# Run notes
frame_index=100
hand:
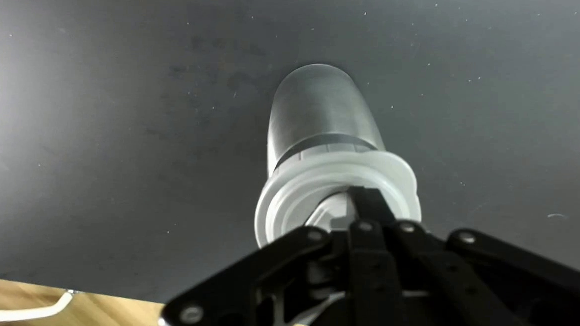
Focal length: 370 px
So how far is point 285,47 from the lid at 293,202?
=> Approximately 24.1 centimeters.
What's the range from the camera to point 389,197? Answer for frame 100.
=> Approximately 17.5 centimeters.
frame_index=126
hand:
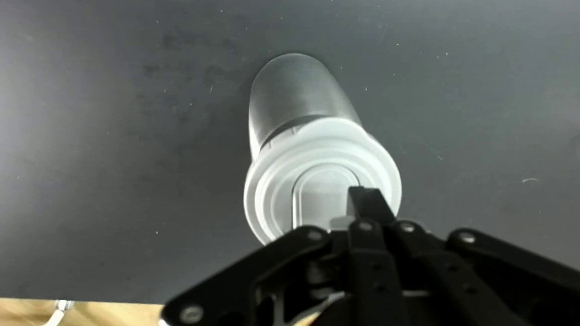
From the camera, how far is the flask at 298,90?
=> Approximately 26.4 centimeters.
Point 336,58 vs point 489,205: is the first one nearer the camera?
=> Yes.
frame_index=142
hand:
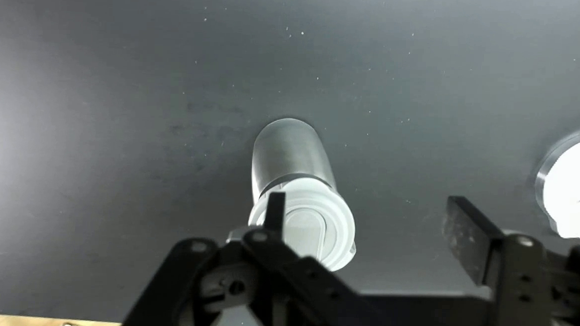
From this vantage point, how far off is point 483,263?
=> Approximately 13.1 centimeters.
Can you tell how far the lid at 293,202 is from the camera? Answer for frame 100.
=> Approximately 18.2 centimeters.
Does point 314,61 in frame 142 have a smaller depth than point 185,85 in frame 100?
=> No.
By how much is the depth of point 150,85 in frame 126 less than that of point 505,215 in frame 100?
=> 6.1 centimeters.
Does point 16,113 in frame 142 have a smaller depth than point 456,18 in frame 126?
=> No.
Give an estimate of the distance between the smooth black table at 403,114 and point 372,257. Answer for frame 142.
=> Approximately 23.6 centimeters.
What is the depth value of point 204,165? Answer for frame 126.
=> Approximately 44.2 centimeters.
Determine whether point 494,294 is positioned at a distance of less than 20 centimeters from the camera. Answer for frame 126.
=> Yes.
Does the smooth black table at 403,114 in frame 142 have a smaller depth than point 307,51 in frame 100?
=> No.
